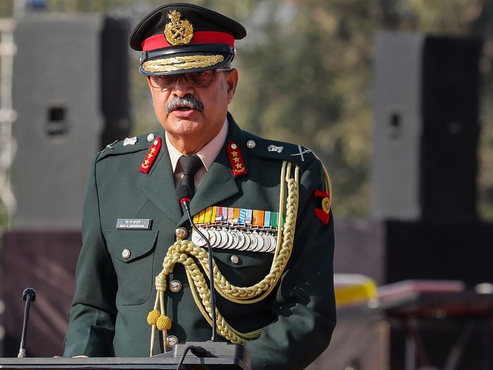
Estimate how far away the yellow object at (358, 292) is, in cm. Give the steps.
Edge pixels: (334, 289), (377, 290)
Real size ≈ 32.2 cm
Size in pixels = √((377 - 334)² + (290 - 289)²) = 43 px
Focal length ≈ 2490 px
Depth = focal length × real size / size in pixels = 2490 × 32.2 / 43 = 1864.6 cm
